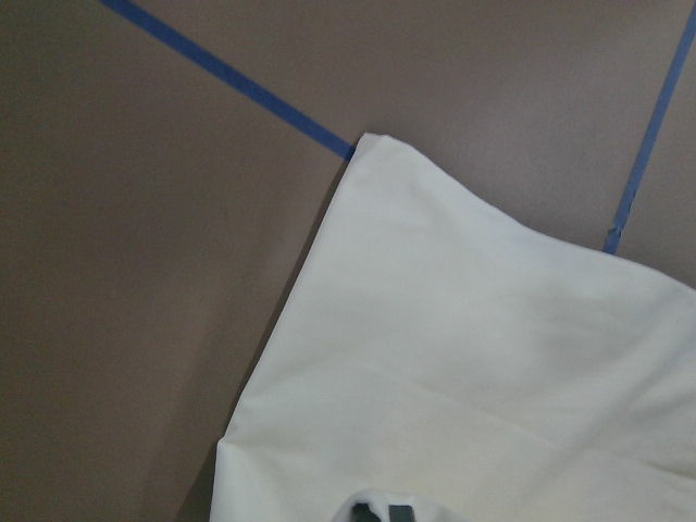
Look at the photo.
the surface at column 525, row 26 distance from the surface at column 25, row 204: 0.33 meters.
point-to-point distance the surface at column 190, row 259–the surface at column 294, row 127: 0.10 meters.
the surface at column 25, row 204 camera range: 0.26 meters.
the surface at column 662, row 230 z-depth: 0.36 meters.
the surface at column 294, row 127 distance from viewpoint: 0.30 meters.
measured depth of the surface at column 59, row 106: 0.27 meters.
